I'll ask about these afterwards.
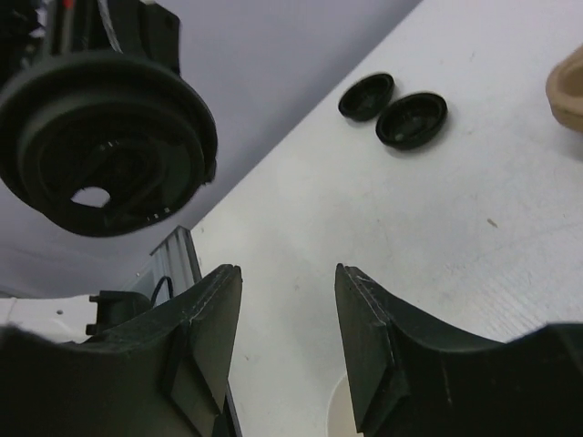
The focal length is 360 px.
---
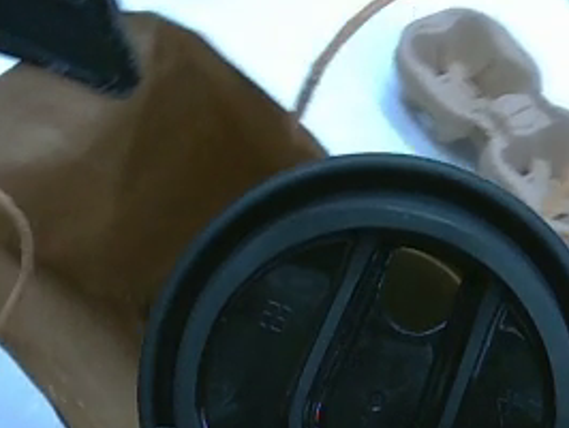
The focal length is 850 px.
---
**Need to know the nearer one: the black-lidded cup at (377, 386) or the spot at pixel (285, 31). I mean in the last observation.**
The black-lidded cup at (377, 386)

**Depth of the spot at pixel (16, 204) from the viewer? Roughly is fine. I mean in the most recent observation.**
32 centimeters

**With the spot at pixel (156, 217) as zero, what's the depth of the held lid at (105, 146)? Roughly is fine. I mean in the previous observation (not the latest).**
-3 centimeters

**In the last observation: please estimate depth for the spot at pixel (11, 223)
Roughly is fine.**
32 centimeters

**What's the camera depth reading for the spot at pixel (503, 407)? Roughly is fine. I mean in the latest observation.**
13 centimeters

